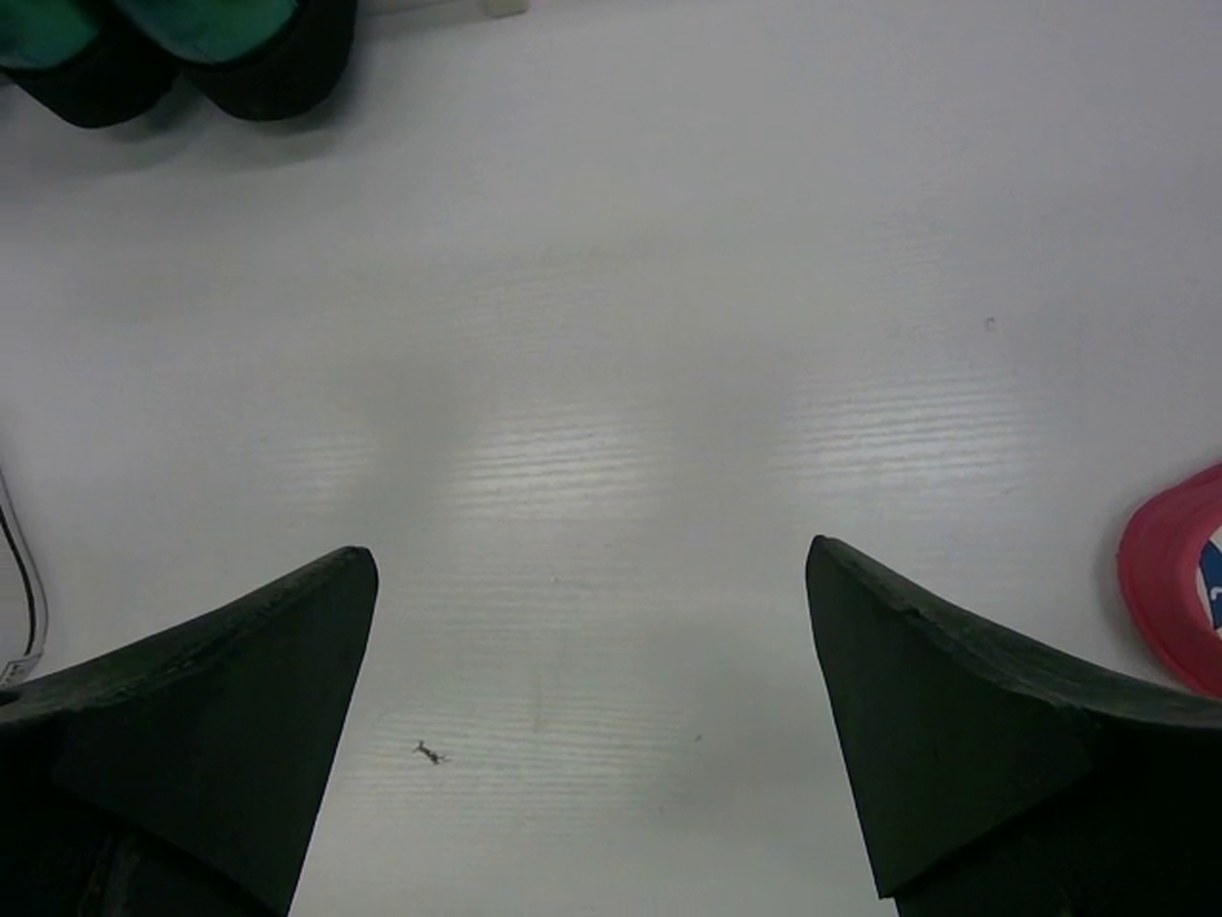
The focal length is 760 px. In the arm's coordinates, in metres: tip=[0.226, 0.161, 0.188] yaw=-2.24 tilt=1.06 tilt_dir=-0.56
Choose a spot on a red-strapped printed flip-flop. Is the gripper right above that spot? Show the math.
Red-strapped printed flip-flop: pixel (1169, 554)
Spot straight below the gripper: (685, 581)
Error right in the picture ≈ 0.166 m
Error up in the picture ≈ 0.005 m
Picture right, in the arm's axes = (cos(yaw), sin(yaw)) = (cos(-2.24), sin(-2.24)) = (-0.620, -0.784)
Picture up, in the arm's axes = (-sin(yaw), cos(yaw)) = (0.784, -0.620)
Move = error right × picture right + error up × picture up = 0.166 × (-0.620, -0.784) + 0.005 × (0.784, -0.620) = (-0.099, -0.133) m
New position = tip + move = (0.226, 0.161) + (-0.099, -0.133) = (0.127, 0.028) m
Length of the move = √((-0.099)² + (-0.133)²) = 0.166 m
Lined up (within 0.02 m)? 0.166 ≥ 0.02, so no
